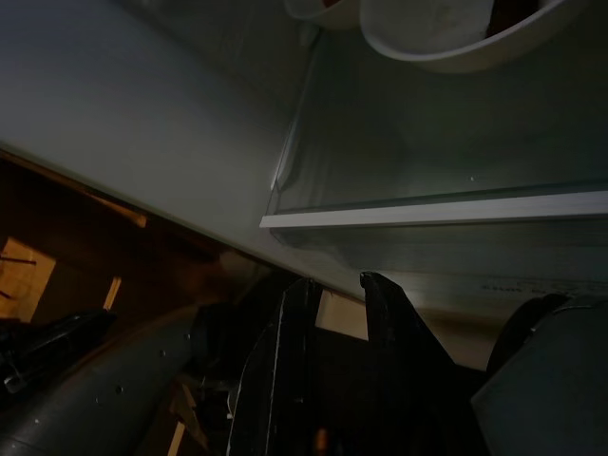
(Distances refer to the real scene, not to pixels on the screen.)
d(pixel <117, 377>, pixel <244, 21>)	32 cm.
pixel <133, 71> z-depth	28 cm.
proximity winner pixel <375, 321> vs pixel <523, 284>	Pixel <375, 321>.
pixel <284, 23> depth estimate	37 cm.
